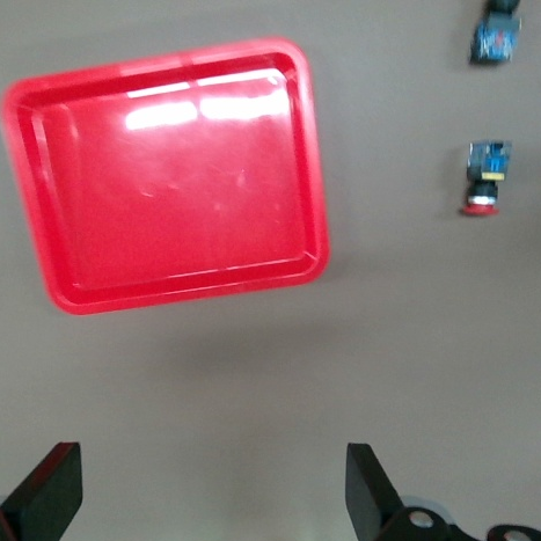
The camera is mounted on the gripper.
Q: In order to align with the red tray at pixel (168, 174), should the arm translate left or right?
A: left
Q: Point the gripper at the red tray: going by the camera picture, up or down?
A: up
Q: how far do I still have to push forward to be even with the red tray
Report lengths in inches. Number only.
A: 14
